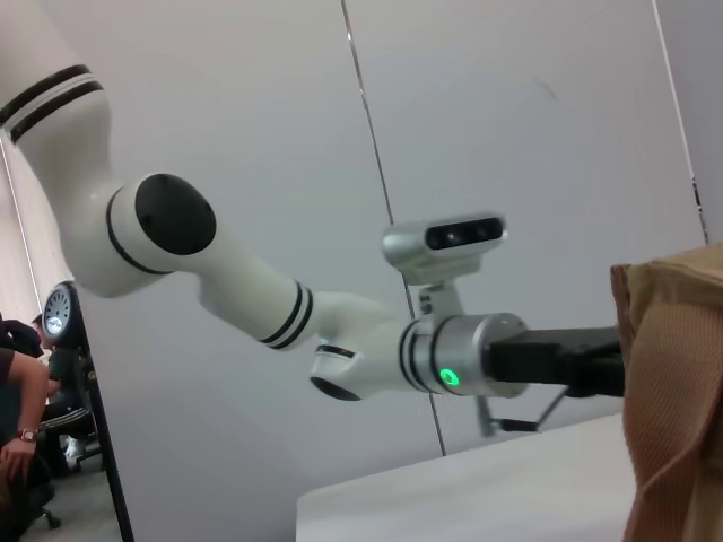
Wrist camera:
<question>Calculate the distance from the spot at pixel (623, 123) to the spot at pixel (141, 382). I need it in inches. A rough figure will do. Tell me briefly.</question>
<answer>Roughly 28 in.</answer>
<question>Compute the norm of the vector from the spot at pixel (595, 166) to the spot at pixel (486, 41). I need it in inches. A rough figure will do. Tell me briefly.</question>
<answer>9 in or so.</answer>
<question>From the camera, how far is the spot at pixel (487, 486) (inches)? A rough figure will do. Tell me briefly.</question>
<answer>Somewhere near 29 in.</answer>
<question>what's the real distance the spot at pixel (487, 486) to the spot at pixel (112, 259)
I need it in inches. A rough figure will do. Tell me briefly.</question>
<answer>About 18 in, straight-line.</answer>
<question>Which is nearer to us in this shot, the spot at pixel (112, 259) or the spot at pixel (141, 382)? Answer in a sentence.</question>
<answer>That's the spot at pixel (112, 259).</answer>
<question>Let me know whether the spot at pixel (486, 41) is farther from the camera than 20 in.</question>
<answer>Yes.</answer>
<question>Give me the depth of the spot at pixel (595, 166). I need it in inches. A rough figure will do. Tell me briefly.</question>
<answer>Maybe 36 in.</answer>
